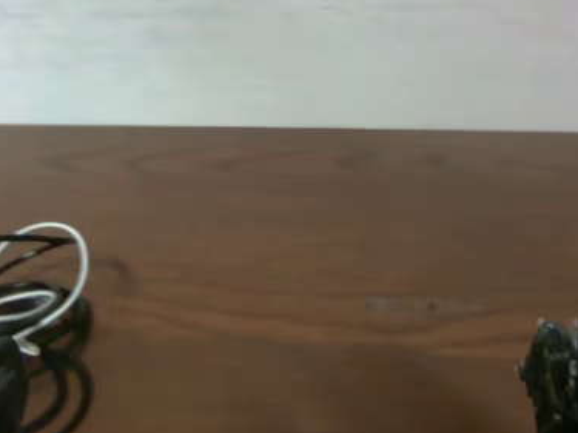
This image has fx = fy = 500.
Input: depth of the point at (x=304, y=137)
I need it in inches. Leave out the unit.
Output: 23
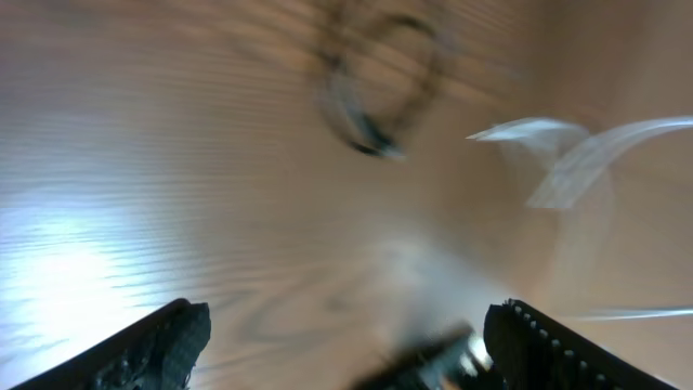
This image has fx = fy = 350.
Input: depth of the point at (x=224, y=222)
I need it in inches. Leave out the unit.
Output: 10
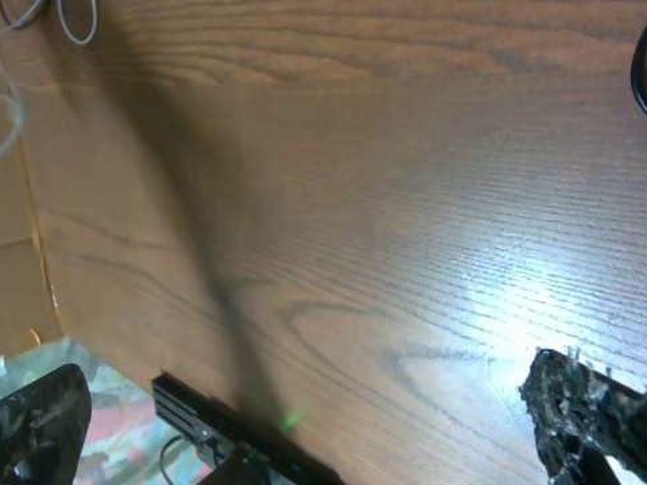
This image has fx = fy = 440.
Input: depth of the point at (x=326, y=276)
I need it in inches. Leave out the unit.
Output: 15
